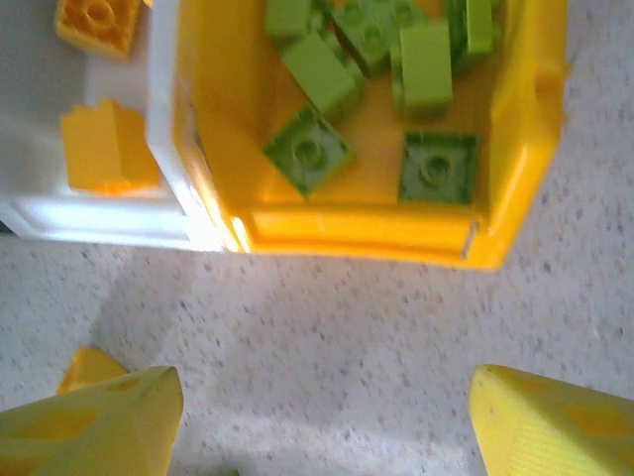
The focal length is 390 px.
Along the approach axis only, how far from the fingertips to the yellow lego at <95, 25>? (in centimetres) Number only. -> 15.7
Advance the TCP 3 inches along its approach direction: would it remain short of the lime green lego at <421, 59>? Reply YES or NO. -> YES
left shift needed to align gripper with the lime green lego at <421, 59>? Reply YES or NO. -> NO
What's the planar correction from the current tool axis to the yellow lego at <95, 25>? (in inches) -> left 4.6, then up 3.3
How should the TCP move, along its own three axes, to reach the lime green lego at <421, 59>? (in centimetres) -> right 4.0, then up 6.9, then forward 10.5
